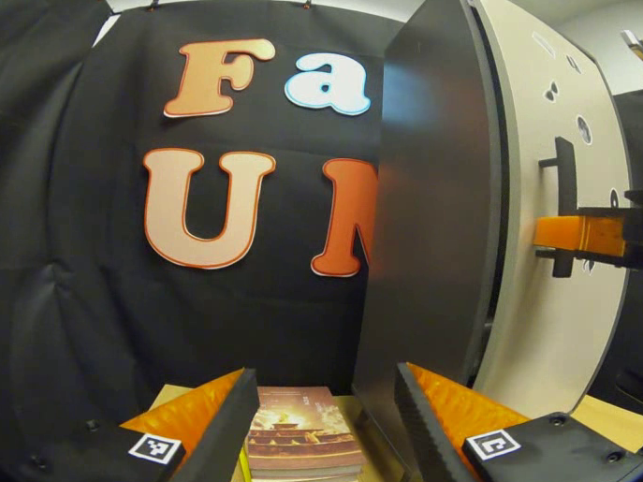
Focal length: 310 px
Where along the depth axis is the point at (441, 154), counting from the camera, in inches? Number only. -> 13.6
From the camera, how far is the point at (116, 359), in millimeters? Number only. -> 630
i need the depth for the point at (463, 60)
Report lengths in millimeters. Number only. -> 275
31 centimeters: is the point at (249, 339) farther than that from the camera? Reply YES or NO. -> YES.
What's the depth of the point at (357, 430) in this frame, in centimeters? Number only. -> 51.4
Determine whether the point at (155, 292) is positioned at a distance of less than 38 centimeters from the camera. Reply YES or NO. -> NO.
